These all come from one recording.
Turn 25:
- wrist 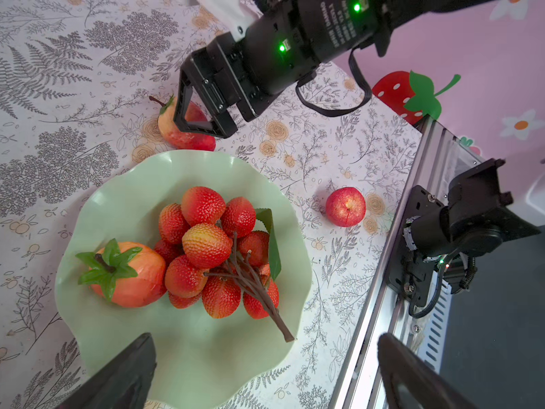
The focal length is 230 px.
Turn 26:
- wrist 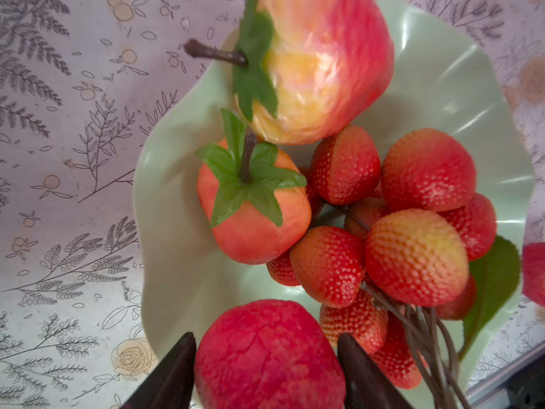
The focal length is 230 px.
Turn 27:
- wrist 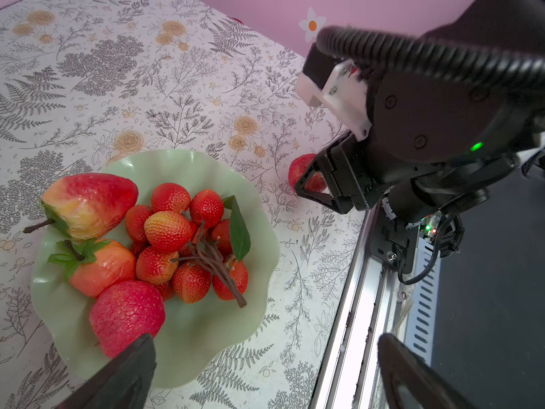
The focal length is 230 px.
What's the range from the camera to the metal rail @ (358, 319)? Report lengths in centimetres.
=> 29.2
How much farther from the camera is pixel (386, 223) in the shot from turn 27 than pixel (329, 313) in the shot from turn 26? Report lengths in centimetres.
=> 23.0
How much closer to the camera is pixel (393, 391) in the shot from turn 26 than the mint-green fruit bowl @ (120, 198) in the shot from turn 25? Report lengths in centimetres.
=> 15.5
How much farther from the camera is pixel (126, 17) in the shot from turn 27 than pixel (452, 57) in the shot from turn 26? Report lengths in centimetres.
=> 32.6
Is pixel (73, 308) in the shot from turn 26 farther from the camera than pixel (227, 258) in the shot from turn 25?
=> no
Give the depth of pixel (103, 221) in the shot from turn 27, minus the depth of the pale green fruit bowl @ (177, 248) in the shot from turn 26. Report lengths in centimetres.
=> 10.0
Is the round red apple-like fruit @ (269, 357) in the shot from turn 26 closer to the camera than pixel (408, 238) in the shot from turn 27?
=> yes
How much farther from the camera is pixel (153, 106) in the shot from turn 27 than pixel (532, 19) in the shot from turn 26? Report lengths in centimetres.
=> 16.8
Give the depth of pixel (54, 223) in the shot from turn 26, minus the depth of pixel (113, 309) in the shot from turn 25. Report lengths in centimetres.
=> -5.8
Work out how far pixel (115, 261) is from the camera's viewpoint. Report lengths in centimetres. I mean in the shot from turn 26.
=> 14.8
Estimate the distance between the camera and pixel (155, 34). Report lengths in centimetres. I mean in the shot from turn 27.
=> 44.4
